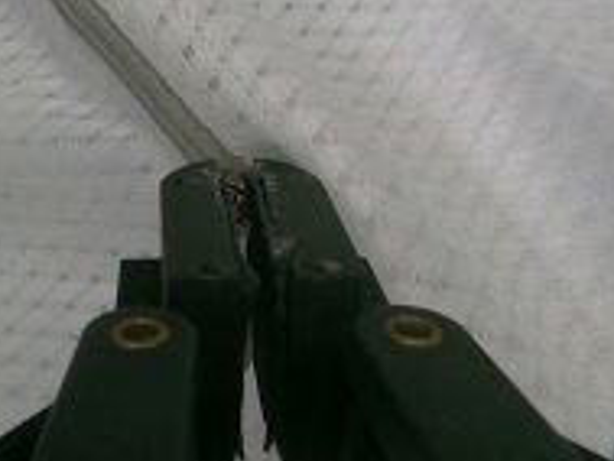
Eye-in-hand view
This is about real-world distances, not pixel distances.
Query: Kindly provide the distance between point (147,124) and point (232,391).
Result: Roughly 7.0 centimetres.
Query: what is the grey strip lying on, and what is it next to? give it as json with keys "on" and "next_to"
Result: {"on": "white textured fabric", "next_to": "gripper fingertips"}
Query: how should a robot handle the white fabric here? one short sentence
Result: pinch it gently and move it slowly so the fabric doesn't snag or tear.
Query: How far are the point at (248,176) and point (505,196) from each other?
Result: Roughly 6.2 centimetres.
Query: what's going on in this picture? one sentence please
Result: a dark two-fingered gripper is reaching over a white textured fabric, with a thin grey strip running up to its fingertips.
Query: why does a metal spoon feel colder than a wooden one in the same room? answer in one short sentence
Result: metal conducts heat away from your hand faster than wood does.
